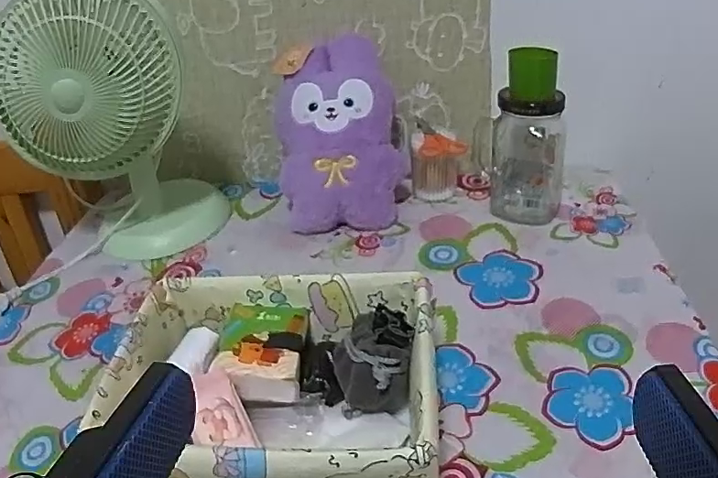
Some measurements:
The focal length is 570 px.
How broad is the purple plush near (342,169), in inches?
Around 4.9 inches
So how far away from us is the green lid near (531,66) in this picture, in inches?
Around 21.4 inches
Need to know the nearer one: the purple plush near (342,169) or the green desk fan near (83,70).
The green desk fan
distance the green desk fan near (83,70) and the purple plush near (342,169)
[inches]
Around 11.2 inches
